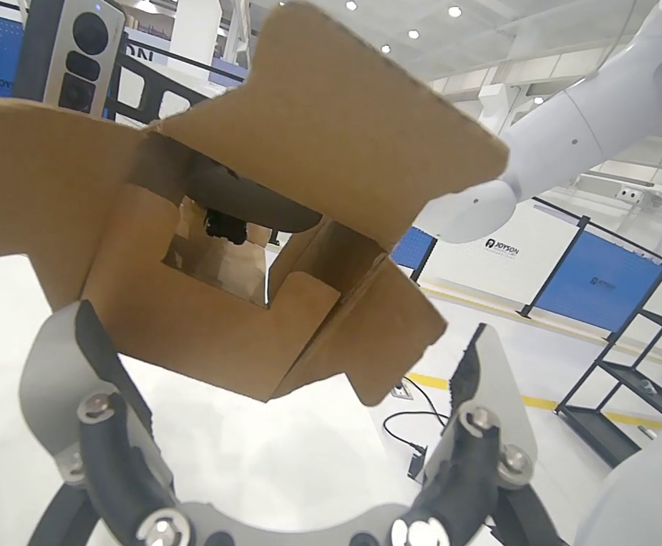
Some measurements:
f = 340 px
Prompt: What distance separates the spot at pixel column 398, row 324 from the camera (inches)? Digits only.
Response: 5

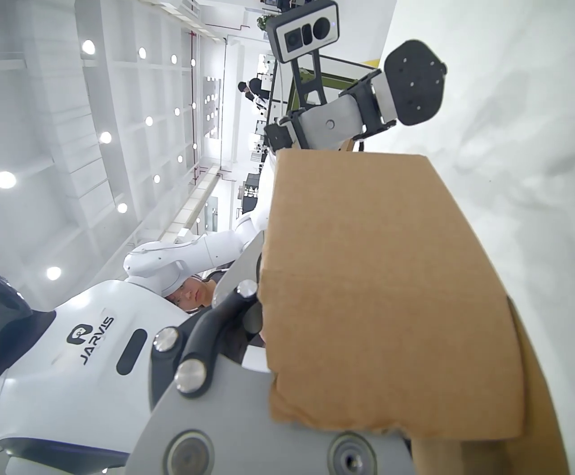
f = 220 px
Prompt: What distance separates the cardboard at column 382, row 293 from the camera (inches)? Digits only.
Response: 2

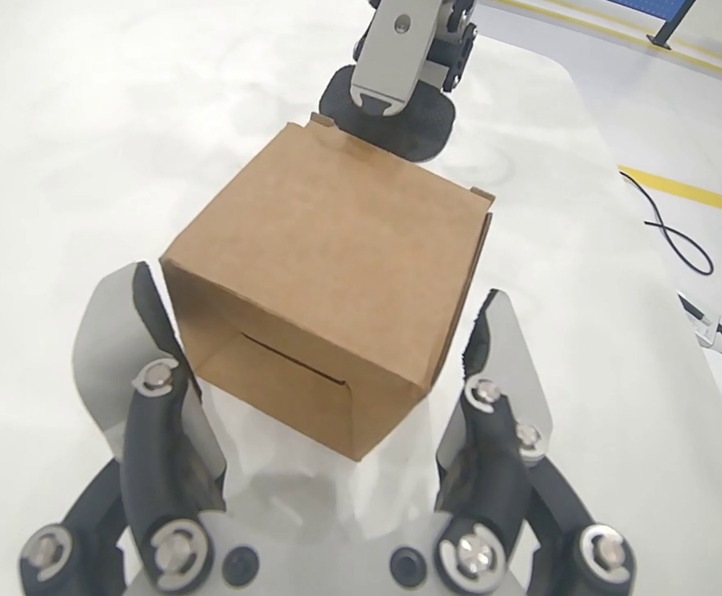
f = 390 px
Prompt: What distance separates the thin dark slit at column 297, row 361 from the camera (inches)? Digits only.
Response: 4

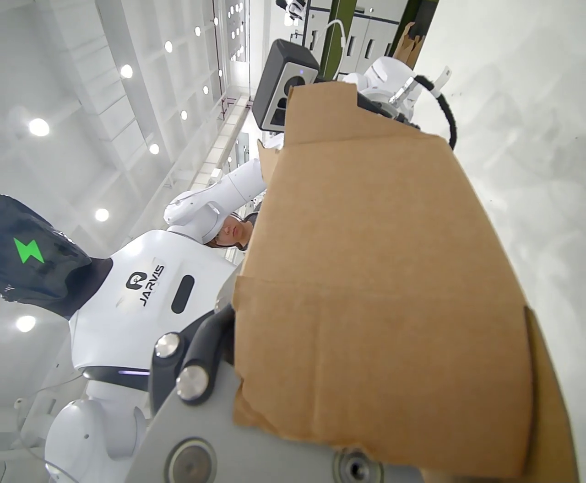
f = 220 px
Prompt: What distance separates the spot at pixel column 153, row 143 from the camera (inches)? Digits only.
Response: 194

